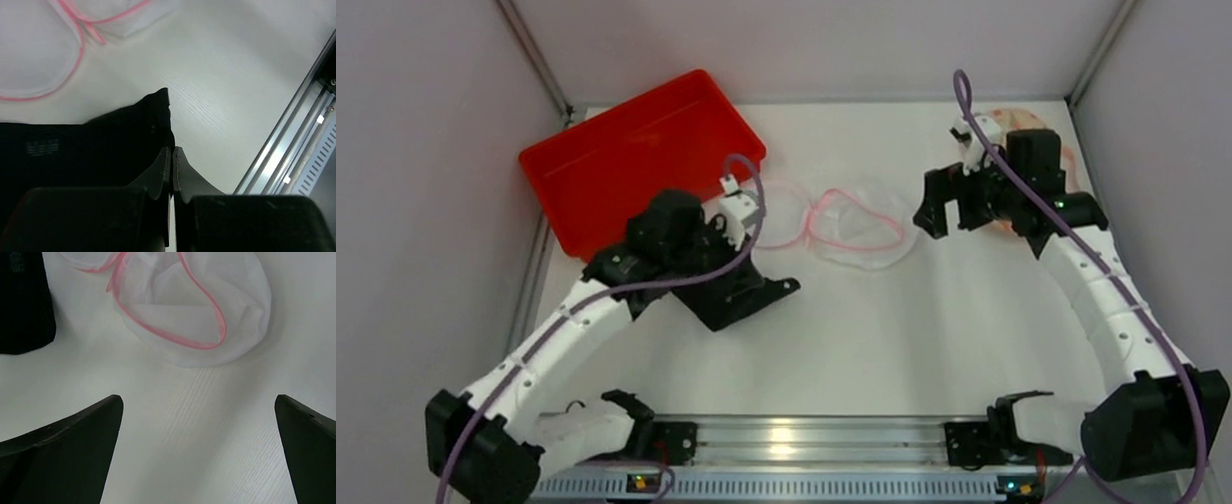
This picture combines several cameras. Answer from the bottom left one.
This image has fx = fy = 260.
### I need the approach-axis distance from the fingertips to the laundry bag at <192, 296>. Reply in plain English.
Depth-wise, along the approach, the laundry bag at <192, 296> lies in front of the fingers by 0.214 meters.

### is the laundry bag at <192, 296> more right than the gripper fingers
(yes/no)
No.

